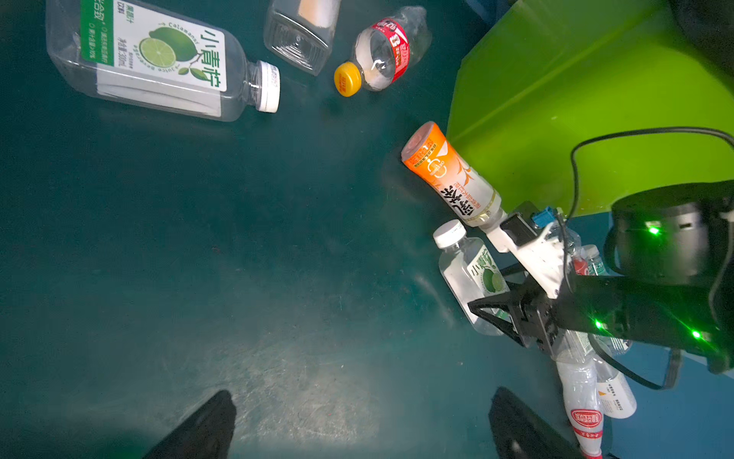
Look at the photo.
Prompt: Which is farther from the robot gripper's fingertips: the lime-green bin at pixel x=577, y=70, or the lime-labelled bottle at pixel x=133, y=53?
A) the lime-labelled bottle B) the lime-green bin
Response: B)

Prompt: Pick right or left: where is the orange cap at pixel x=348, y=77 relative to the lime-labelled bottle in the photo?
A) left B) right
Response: B)

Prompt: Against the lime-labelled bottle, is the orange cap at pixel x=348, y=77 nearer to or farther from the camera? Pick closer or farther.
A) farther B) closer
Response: A)

